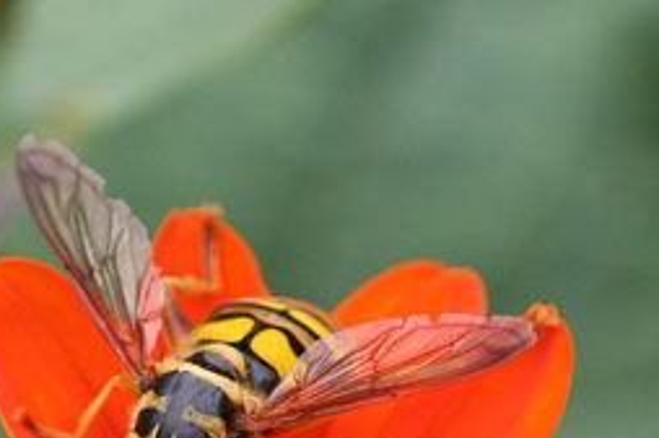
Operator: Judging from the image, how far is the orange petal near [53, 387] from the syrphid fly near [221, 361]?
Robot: About 0.011m
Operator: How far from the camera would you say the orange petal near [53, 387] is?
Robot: About 0.168m
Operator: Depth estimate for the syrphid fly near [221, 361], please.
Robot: About 0.167m
